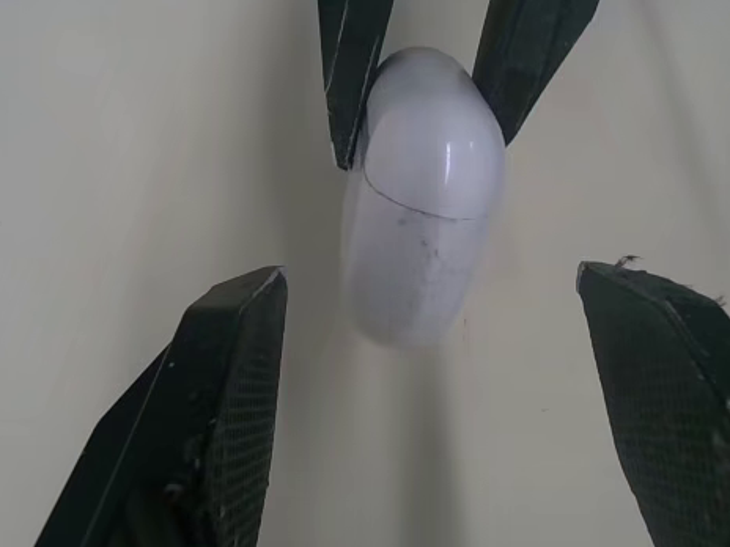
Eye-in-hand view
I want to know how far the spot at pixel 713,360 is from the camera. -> Looks like 6.6 centimeters.
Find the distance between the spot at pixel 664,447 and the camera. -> The spot at pixel 664,447 sits about 7.4 centimeters away.
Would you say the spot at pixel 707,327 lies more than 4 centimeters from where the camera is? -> Yes
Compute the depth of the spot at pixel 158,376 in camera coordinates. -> I'd estimate 7.0 centimeters.
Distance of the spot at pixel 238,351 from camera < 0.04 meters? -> No
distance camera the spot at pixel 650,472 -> It's about 7.8 centimeters away.
